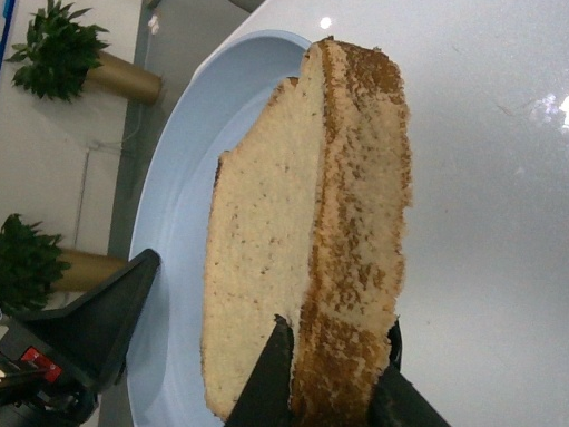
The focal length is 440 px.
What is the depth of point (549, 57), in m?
0.381
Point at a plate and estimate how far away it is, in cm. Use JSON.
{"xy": [169, 222], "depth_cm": 26.9}
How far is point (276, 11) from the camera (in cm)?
74.9
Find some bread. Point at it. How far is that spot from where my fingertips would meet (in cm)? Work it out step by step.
Where the fingertips would meet: pixel (295, 326), depth ≈ 10.0 cm
Bread: pixel (316, 222), depth ≈ 7.6 cm
Forward = object depth - fingertip depth = 7.6 - 10.0 = -2.4 cm
Right of the fingertips ≈ 0.2 cm
Down from the fingertips ≈ -2.3 cm
Distance = √(forward² + right² + down²) = √((-2.4)² + 0.2² + (-2.3)²) = 3.3 cm
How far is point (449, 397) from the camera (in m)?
0.403
